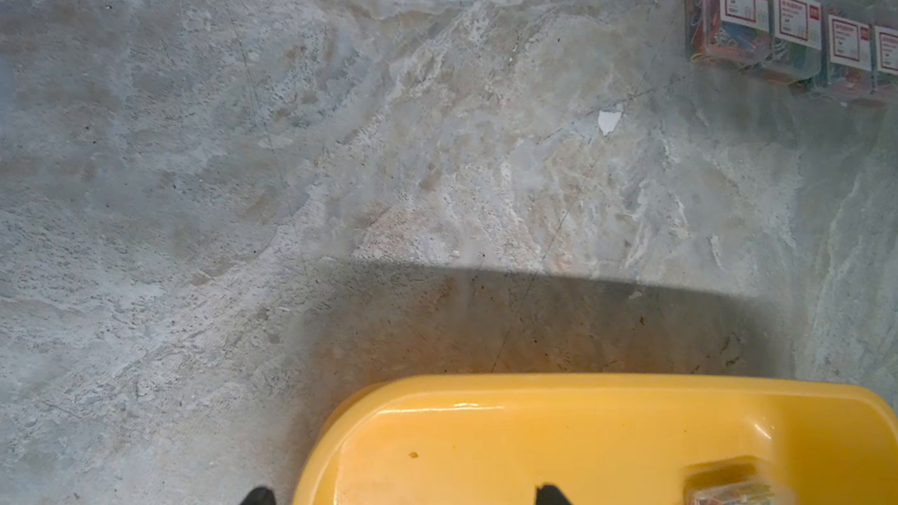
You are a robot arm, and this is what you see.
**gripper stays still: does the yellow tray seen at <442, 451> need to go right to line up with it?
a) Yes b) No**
b) No

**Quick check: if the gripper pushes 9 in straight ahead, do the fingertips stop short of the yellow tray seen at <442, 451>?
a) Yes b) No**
b) No

